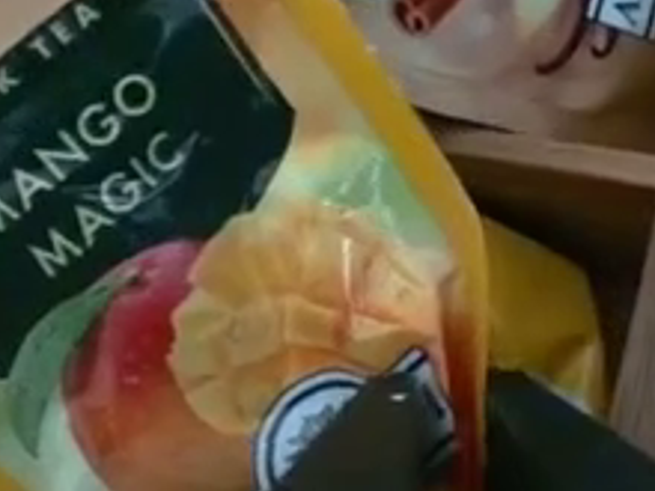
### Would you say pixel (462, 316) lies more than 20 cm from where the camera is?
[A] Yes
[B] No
B

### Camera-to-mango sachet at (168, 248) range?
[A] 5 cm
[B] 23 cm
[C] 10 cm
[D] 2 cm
C

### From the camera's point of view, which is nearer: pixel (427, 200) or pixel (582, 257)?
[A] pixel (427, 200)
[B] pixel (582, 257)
A

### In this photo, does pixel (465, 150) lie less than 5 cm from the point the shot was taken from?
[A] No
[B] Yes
A

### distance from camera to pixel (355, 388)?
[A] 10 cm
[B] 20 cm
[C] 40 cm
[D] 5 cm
A

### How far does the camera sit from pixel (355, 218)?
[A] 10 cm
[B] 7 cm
A

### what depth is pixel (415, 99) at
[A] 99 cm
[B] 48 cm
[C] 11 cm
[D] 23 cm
C

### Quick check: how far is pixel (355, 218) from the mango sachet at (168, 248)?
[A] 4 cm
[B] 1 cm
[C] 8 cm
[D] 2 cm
D

